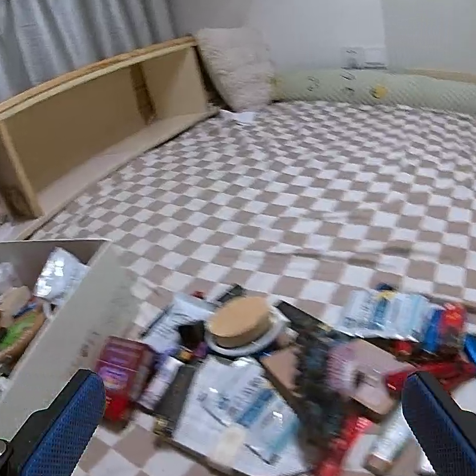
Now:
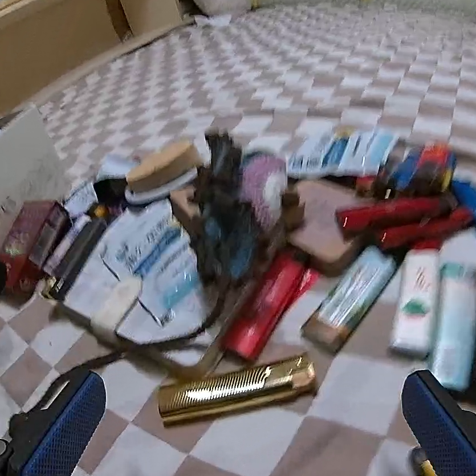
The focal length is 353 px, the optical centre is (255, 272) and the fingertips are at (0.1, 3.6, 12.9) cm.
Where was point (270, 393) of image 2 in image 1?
out of view
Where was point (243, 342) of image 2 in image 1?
[325, 472]
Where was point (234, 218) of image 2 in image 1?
[328, 402]
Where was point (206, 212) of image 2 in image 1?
[306, 395]
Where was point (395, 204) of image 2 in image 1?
[424, 368]
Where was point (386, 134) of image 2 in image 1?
[416, 296]
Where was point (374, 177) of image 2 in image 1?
[410, 343]
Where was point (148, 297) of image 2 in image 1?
[255, 443]
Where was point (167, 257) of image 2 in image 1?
[266, 414]
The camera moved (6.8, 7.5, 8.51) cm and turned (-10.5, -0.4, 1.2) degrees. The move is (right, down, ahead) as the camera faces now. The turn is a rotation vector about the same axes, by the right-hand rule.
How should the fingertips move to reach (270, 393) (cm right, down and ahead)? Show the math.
In image 1: out of view, so can't triangulate
Depth by eye ~ 16.0 cm
Right of the camera ~ 0.8 cm
Down from the camera ~ 5.7 cm
Offset = (right, down, depth) - fingertips = (0.8, 5.7, 16.0) - (0.1, 3.6, 12.9) = (0.7, 2.1, 3.1) cm
Between the fingers? no
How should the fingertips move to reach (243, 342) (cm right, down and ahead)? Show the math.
In image 1: (325, 472)
Lens distortion: too large to triangulate
Depth by eye ~ 18.0 cm
Right of the camera = (x - centre x) * depth / focal length = (243 - 255) * 18.0 / 353 = -0.6 cm
Down from the camera = (y - centre y) * depth / focal length = (342 - 272) * 18.0 / 353 = 3.6 cm
Offset = (right, down, depth) - fingertips = (-0.6, 3.6, 18.0) - (0.1, 3.6, 12.9) = (-0.7, 0.0, 5.1) cm
Between the fingers? no
